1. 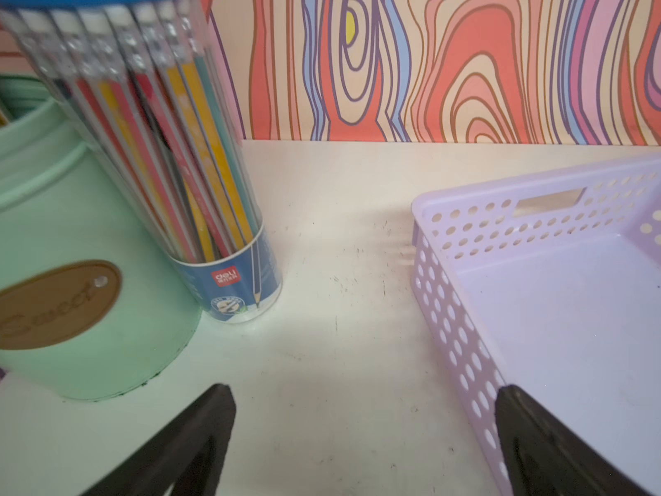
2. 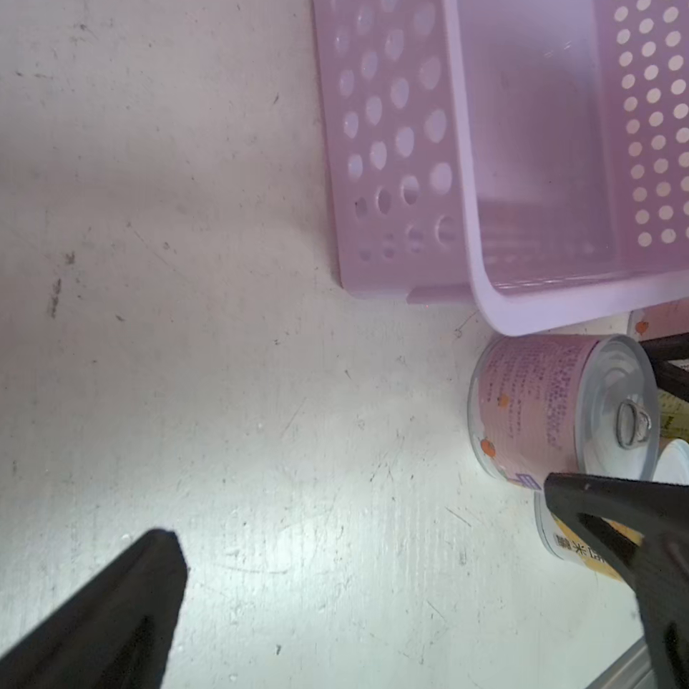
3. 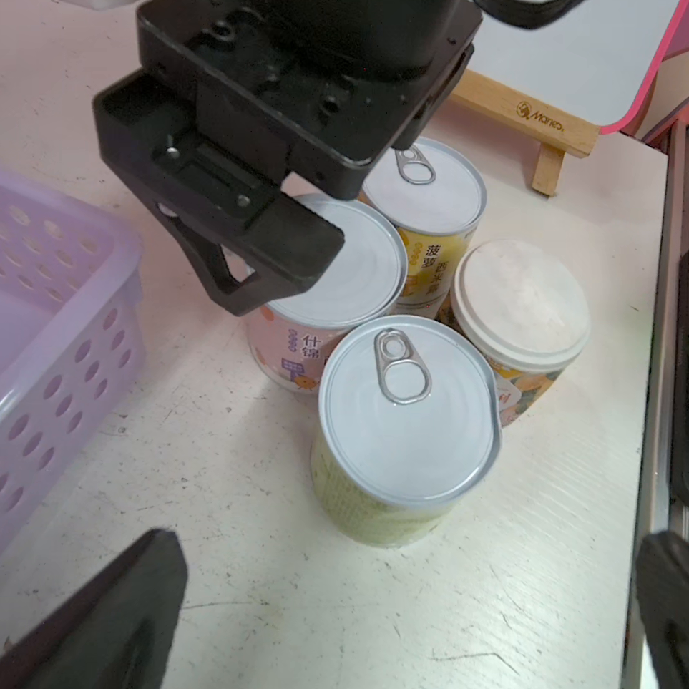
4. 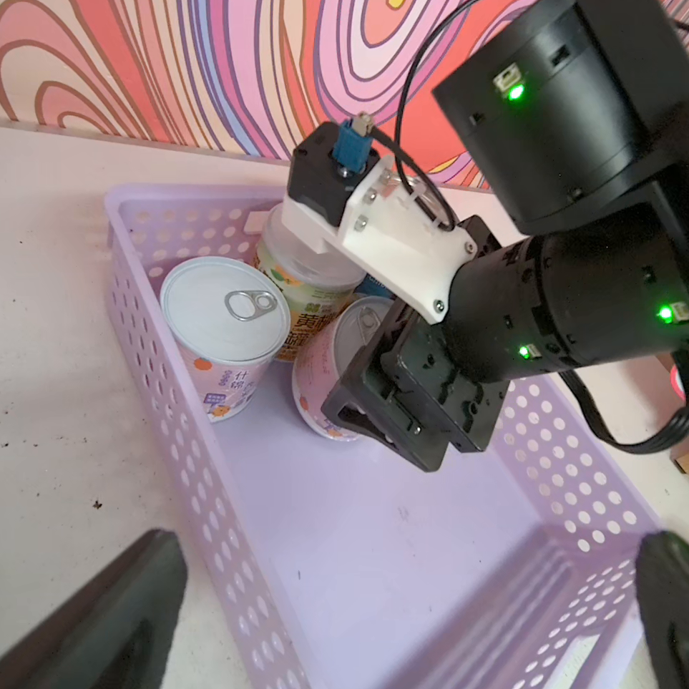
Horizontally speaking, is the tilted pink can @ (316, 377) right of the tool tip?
no
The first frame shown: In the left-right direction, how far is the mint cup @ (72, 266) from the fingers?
left: 0.139 m
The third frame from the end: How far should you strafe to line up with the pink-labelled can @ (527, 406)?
right: 0.053 m
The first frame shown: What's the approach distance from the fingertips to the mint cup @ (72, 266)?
0.052 m
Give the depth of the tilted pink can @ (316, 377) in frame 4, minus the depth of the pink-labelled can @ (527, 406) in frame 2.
0.088 m
